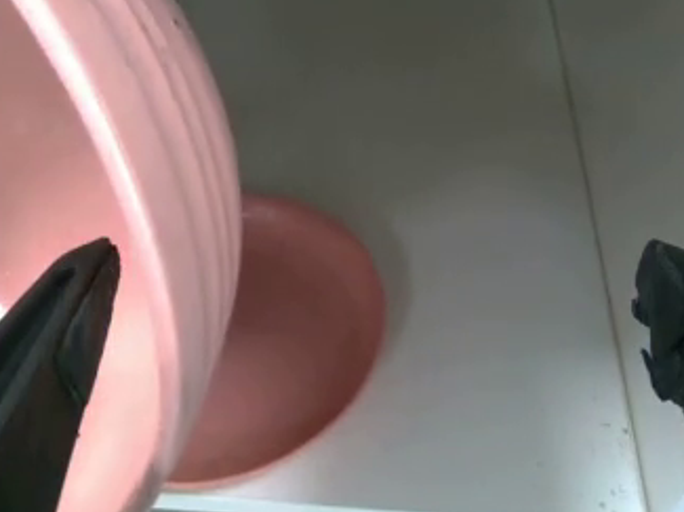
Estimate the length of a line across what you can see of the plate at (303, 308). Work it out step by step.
Actual size ≈ 12.2 cm
Edges: (260, 472), (328, 215)
Size in the image = √((328 − 260)² + (472 − 215)²) = 266 px
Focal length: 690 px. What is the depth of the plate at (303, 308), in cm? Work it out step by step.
Depth = focal length × actual size / size in the image = 690 × 12.2 / 266 = 31.6 cm
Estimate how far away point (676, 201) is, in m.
0.246
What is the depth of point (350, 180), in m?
0.372
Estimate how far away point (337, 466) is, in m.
0.279
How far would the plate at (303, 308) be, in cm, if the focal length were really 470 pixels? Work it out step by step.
Depth = focal length × actual size / size in the image = 470 × 12.2 / 266 = 21.6 cm
